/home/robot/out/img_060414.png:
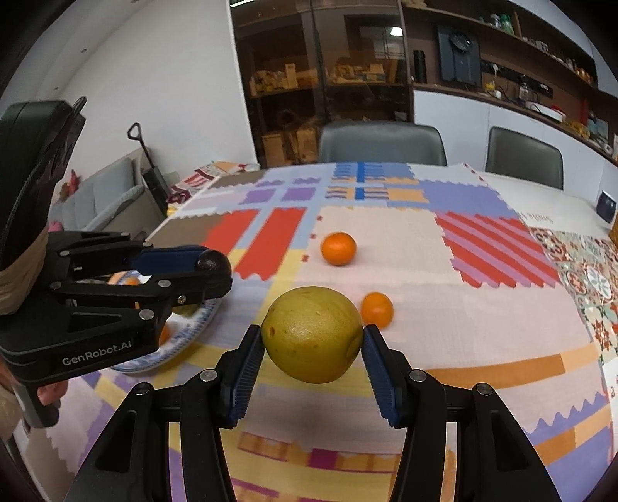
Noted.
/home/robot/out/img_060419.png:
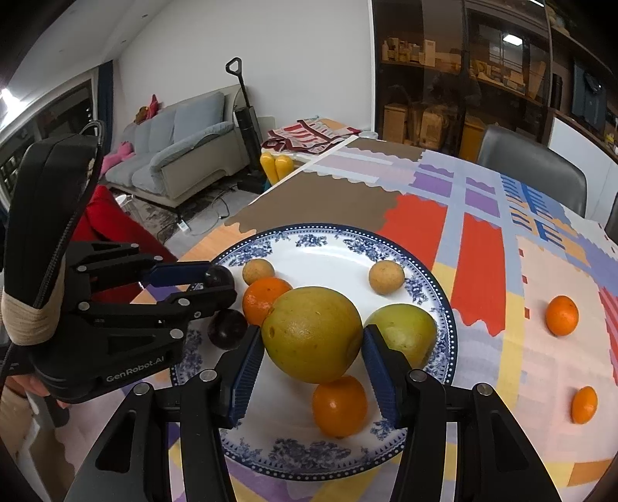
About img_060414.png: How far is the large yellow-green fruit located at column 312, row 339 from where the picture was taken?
9.1 centimeters
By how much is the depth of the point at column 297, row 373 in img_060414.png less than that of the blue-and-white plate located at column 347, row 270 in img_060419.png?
11.1 centimeters
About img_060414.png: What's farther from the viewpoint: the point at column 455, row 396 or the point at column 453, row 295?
the point at column 453, row 295
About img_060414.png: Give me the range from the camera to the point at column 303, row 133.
117.3 centimeters
